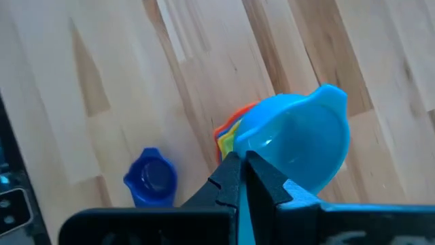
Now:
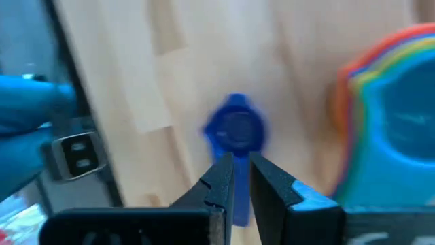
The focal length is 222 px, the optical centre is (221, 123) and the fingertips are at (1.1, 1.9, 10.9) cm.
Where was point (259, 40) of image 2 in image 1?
[168, 103]
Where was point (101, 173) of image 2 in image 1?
[31, 226]
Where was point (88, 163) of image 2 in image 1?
[14, 220]
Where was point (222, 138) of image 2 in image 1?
[142, 184]
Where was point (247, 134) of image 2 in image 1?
[162, 180]
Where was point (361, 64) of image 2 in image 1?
[225, 127]
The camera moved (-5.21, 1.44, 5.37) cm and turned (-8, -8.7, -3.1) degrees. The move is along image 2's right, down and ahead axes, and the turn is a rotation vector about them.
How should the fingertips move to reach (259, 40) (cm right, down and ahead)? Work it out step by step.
Same point in image 1: (168, 103)
Lens distortion: small
Without the rotation = (168, 103) rotated by (8, 8.7, 3.1) degrees = (204, 70)
Shift in x = 204 - 259 = -55 px
Pixels from centre = 204 - 221 = -17 px
Depth = (focal length * move right - pixels from centre * move ahead) / shift = (222 * (-5.21) - (-17) * 5.37) / (-55) = (-1156.62 - (-91.29)) / (-55) = -1065.33 / (-55) = 19.4 cm
Right of the camera = (x - centre x) * depth / focal length = (259 - 221) * 19.4 / 222 = 3.3 cm
Down from the camera = (y - centre y) * depth / focal length = (40 - 123) * 19.4 / 222 = -7.3 cm
Offset = (right, down, depth) - fingertips = (3.3, -7.3, 19.4) - (1.1, 1.9, 10.9) = (2.2, -9.2, 8.5) cm
Between the fingers? no
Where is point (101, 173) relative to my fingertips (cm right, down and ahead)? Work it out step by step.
Same point in image 1: (31, 226)
Lens distortion: small, but the parallax is too slight for a reliable depth
Estimated depth ~ 25.9 cm
Right of the camera ~ -14.2 cm
Down from the camera ~ 5.9 cm
Offset = (right, down, depth) - fingertips = (-14.2, 5.9, 25.9) - (1.1, 1.9, 10.9) = (-15.3, 4.0, 15.0) cm
Between the fingers? no
